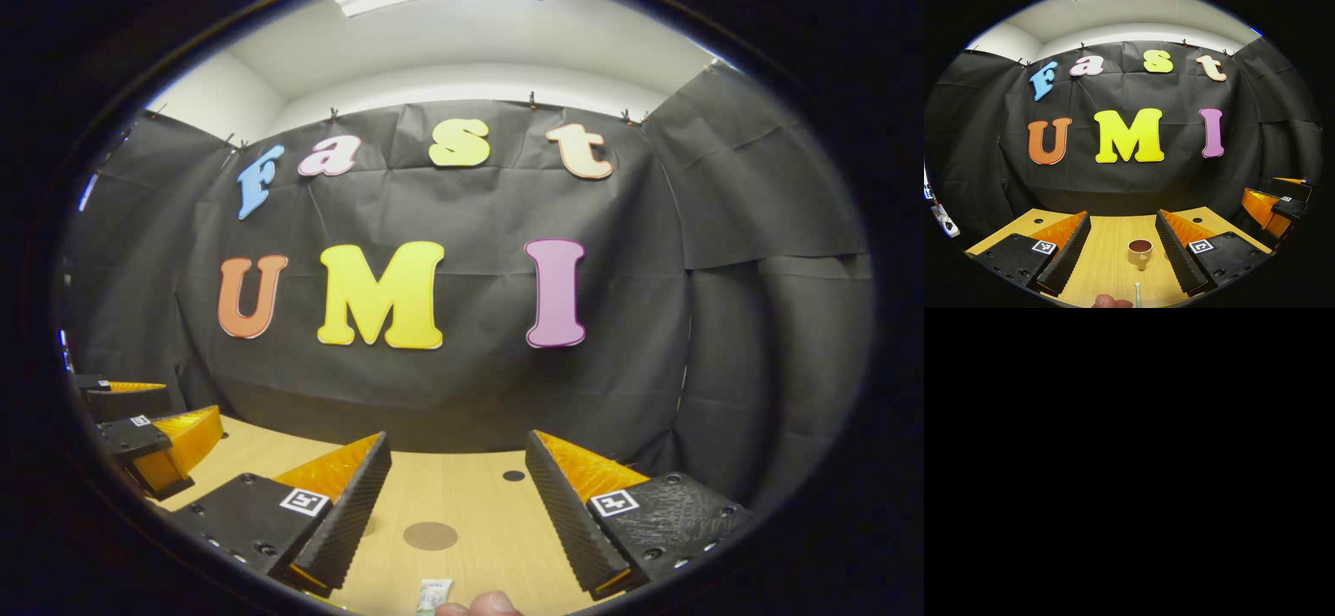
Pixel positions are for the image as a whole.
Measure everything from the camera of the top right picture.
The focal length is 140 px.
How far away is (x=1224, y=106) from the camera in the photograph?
24.78 inches

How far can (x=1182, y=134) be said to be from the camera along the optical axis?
0.68 meters

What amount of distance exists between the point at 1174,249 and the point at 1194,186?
0.69m

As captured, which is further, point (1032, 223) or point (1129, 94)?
point (1129, 94)

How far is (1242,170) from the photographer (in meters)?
0.58

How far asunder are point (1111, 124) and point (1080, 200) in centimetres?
47.0

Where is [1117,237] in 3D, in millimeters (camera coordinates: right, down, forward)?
(-45, 380, 453)

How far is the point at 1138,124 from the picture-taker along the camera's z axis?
67.5 centimetres

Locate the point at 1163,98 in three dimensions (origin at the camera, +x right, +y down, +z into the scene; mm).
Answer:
(189, -346, 688)

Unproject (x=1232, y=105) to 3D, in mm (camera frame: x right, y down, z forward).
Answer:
(632, -338, 616)

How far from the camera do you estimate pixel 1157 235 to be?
18.12 inches

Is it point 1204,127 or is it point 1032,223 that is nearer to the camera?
point 1032,223

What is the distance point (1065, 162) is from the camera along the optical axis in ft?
2.11

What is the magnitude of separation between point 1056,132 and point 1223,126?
3.049ft

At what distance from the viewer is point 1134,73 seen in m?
0.69

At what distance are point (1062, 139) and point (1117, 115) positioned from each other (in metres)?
0.32

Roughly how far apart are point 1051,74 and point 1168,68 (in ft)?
2.53

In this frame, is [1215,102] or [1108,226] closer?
[1108,226]

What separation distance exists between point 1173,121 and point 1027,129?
0.84 m

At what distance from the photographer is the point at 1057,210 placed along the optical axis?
625mm

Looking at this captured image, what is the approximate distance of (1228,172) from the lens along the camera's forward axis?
0.63 metres
